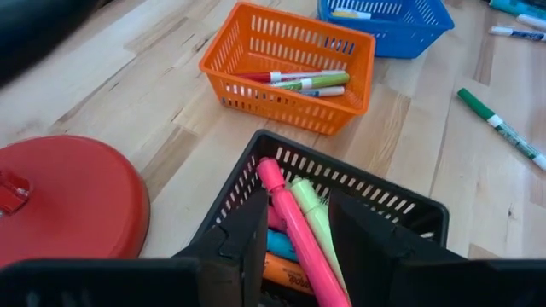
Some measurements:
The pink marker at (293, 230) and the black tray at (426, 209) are 100 mm apart.
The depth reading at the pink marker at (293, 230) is 200 mm.
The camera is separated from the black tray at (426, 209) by 204 mm.
